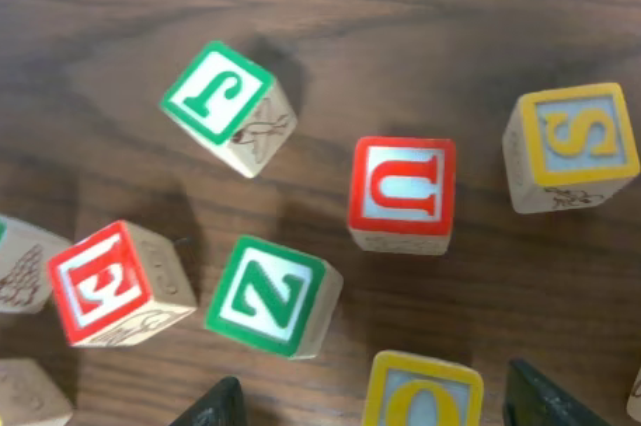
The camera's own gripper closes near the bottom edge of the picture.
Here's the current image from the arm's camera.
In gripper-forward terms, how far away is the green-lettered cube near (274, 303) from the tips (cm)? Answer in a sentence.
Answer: Depth-wise, along the approach, the green-lettered cube near (274, 303) lies in front of the fingers by 4.1 centimetres.
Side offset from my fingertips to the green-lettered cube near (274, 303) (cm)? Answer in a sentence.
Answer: The left/right displacement of the green-lettered cube near (274, 303) relative to the tool tip is 2.5 centimetres left.
